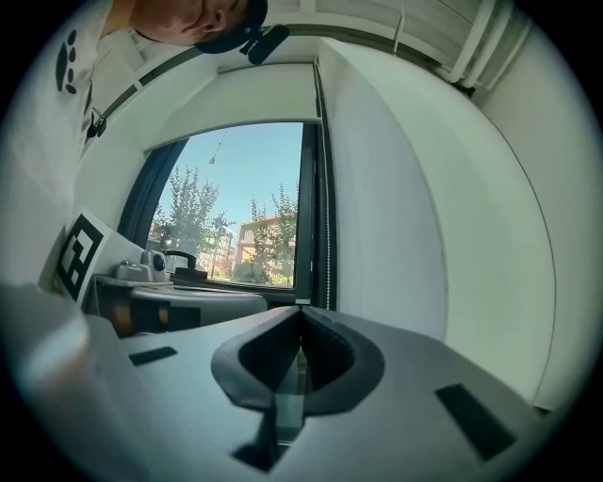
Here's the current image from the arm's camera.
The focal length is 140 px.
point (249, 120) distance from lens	38.4 cm
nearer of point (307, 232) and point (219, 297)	point (219, 297)
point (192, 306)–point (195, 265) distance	36.5 cm
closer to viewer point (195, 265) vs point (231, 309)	point (231, 309)
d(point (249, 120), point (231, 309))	55.8 cm
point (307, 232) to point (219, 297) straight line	26.4 cm
